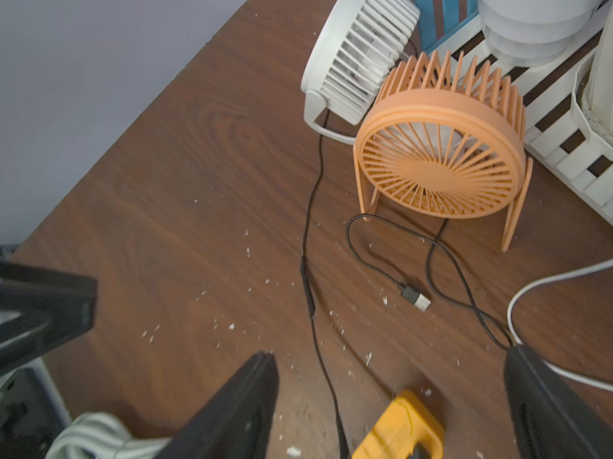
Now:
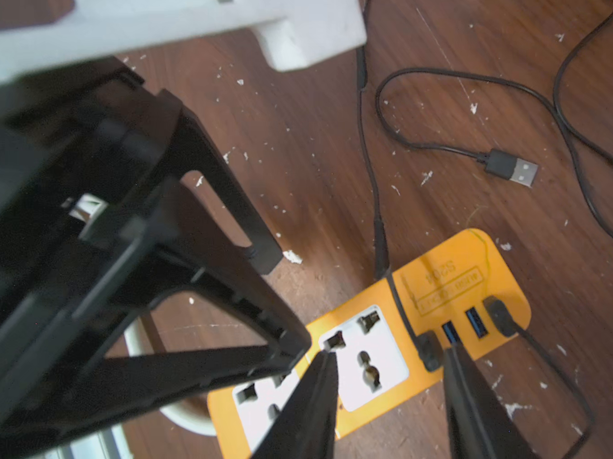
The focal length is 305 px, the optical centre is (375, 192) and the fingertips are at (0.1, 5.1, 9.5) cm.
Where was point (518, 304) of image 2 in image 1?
[433, 442]
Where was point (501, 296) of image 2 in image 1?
[423, 441]
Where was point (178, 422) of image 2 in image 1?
out of view
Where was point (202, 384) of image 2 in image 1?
out of view
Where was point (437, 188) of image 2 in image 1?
[376, 364]
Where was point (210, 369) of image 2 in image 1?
out of view
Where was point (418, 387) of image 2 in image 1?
out of view
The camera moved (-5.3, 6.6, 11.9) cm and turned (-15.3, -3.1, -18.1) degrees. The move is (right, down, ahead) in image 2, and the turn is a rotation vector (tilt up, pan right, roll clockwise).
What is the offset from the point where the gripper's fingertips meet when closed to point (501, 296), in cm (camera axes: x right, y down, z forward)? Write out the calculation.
Match in image 1: (423, 441)
Lens distortion: small
With the camera's turn undone = (423, 441) rotated by (15.3, 3.1, 18.1) degrees = (375, 333)
Parallax in x = 375 - 501 = -126 px
Pixels from centre = 375 - 375 = 0 px
Depth = (focal length · move right - pixels from centre · move ahead) / parallax = (305 · (-5.3) - 0 · 11.9) / (-126) = (-1616.5 - 0) / (-126) = -1616.5 / (-126) = 12.8 cm
Right of the camera ≈ 5.3 cm
Down from the camera ≈ 4.1 cm
Offset = (right, down, depth) - fingertips = (5.3, 4.1, 12.8) - (0.1, 5.1, 9.5) = (5.2, -1.0, 3.3) cm
Would closing now pinch that exact spot? no
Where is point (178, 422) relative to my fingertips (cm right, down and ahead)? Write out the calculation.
Match in image 1: out of view, so can't triangulate
Depth by eye ≈ 17.7 cm
Right of the camera ≈ -11.6 cm
Down from the camera ≈ 12.5 cm
Offset = (right, down, depth) - fingertips = (-11.6, 12.5, 17.7) - (0.1, 5.1, 9.5) = (-11.7, 7.4, 8.2) cm
Would closing now pinch that exact spot? no
